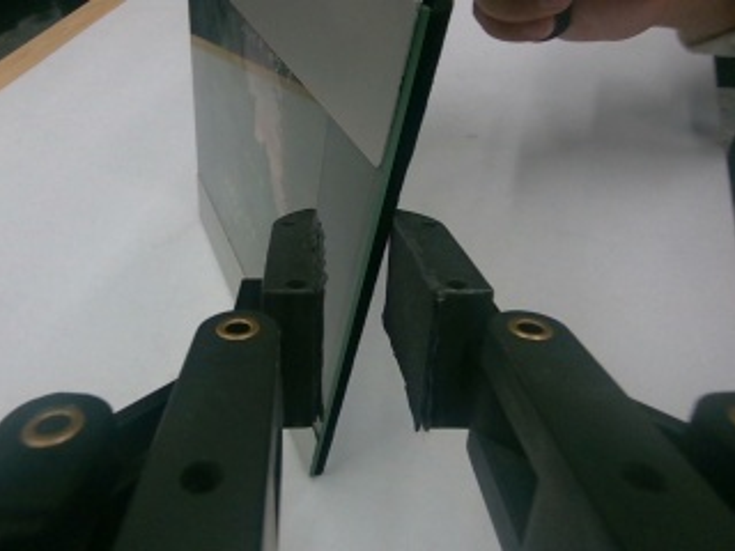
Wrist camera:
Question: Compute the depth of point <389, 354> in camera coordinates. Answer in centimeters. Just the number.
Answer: 21.1

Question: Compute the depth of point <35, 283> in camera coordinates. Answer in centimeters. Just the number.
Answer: 24.5

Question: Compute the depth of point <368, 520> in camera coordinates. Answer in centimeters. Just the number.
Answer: 17.0

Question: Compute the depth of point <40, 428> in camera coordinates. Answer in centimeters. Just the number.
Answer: 5.7

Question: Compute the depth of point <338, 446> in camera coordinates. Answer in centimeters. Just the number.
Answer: 18.7

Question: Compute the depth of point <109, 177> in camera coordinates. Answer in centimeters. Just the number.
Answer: 30.0

